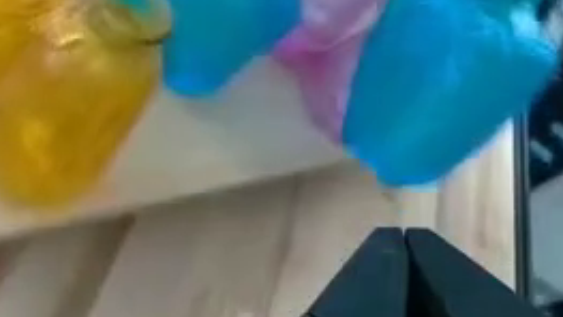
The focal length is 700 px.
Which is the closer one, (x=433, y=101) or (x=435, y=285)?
(x=435, y=285)

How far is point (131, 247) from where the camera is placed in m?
0.396

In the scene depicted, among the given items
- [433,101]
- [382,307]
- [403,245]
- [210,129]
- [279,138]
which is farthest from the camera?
[279,138]

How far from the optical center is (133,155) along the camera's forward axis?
37.1cm

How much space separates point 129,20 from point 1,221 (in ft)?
0.374

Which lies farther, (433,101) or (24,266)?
(24,266)

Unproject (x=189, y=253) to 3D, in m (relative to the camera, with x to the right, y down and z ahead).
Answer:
(-0.053, 0.055, 0.414)

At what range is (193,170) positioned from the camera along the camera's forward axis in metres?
0.388

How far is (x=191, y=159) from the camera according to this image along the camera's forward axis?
391 millimetres

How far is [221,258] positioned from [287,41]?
0.147m

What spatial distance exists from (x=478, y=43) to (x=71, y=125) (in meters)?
0.175

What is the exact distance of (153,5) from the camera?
273mm

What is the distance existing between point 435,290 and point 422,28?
0.242 m

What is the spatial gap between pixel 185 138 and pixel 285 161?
69 mm

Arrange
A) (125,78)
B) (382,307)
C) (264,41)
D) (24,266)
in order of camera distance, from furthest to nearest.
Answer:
(264,41) → (24,266) → (125,78) → (382,307)

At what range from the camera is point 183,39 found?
1.254 ft

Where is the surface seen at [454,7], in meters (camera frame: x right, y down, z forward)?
(0.077, -0.067, 0.299)

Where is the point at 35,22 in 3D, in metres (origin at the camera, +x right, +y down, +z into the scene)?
(-0.094, -0.052, 0.274)

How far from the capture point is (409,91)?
12.51 inches

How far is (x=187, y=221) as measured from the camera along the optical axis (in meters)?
0.424

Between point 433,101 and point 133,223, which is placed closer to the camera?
point 433,101

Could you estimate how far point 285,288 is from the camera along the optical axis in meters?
0.442

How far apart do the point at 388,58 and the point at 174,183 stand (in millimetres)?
134
